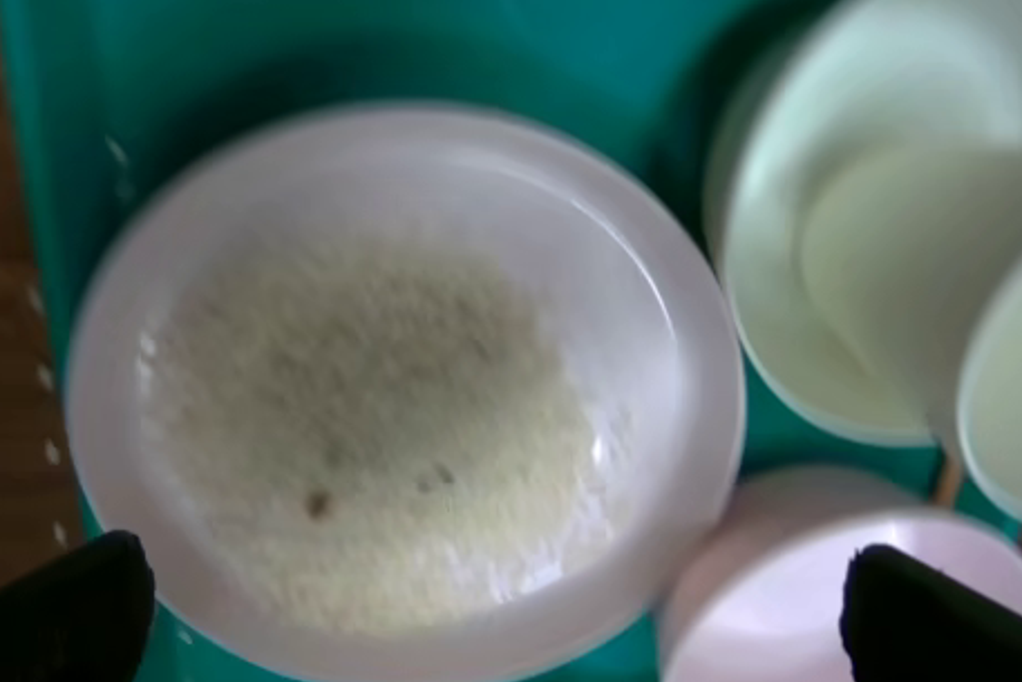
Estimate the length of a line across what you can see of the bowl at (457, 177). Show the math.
Physical size ≈ 18.2 cm
Edges: (67, 423), (738, 375)
Size in pixels = √((738 − 67)² + (423 − 375)²) = 673 px
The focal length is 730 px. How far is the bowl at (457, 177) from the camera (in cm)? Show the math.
Distance = focal length × physical size ÷ size in pixels = 730 × 18.2 ÷ 673 = 19.7 cm
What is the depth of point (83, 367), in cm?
18.5
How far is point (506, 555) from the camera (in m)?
0.240
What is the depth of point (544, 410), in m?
0.219
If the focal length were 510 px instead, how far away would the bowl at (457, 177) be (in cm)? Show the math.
Distance = focal length × physical size ÷ size in pixels = 510 × 18.2 ÷ 673 = 13.8 cm
